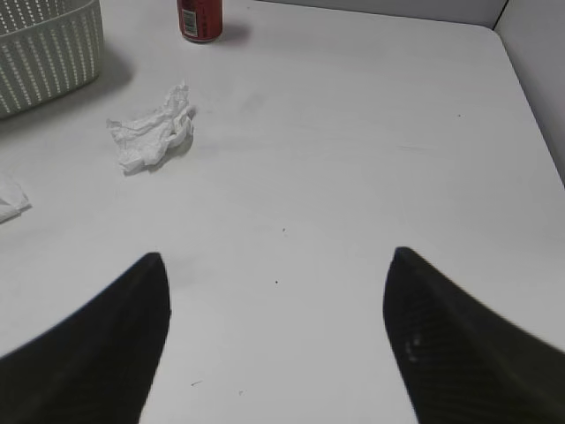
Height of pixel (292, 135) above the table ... 0.0in
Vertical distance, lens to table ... 12.6in
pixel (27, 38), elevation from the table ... 3.2in
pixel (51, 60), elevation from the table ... 2.0in
